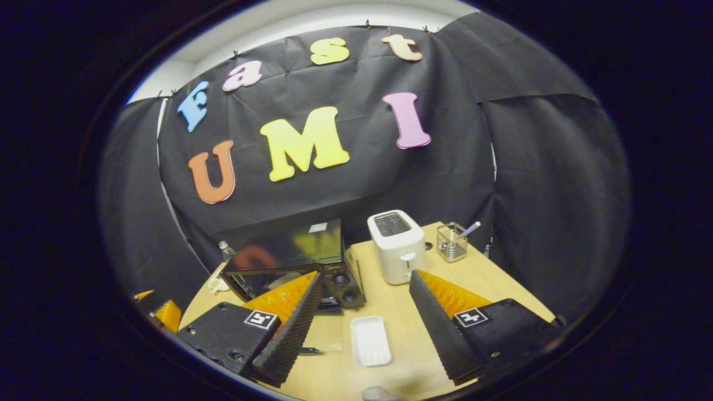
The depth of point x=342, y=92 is 0.653 m.
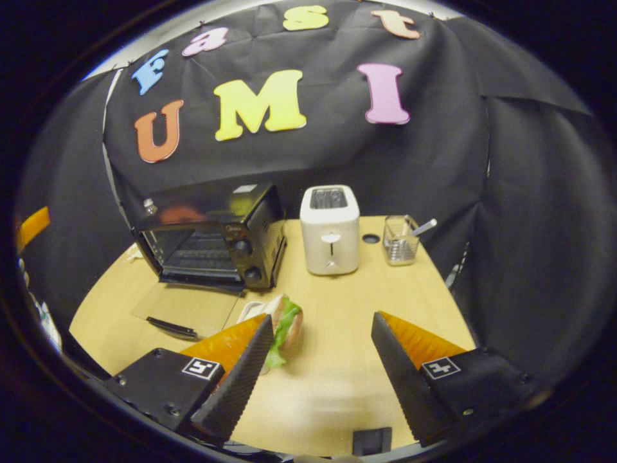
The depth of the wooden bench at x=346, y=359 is 0.269 m.
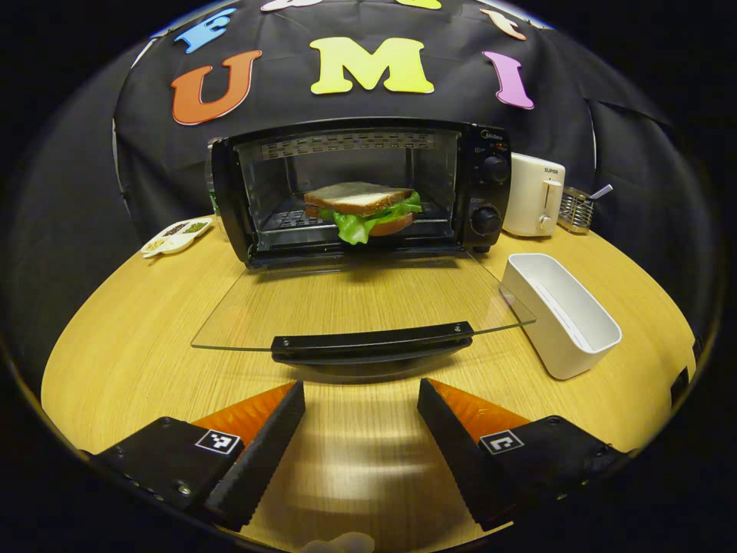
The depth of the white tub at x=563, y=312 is 0.182 m.
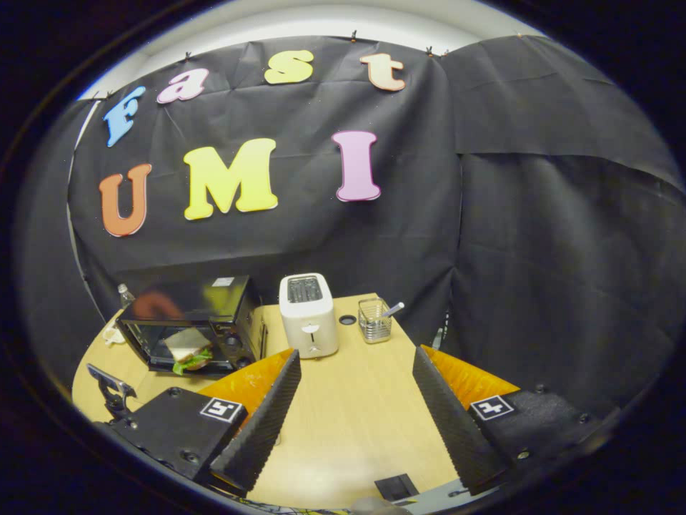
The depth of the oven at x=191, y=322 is 0.371 m.
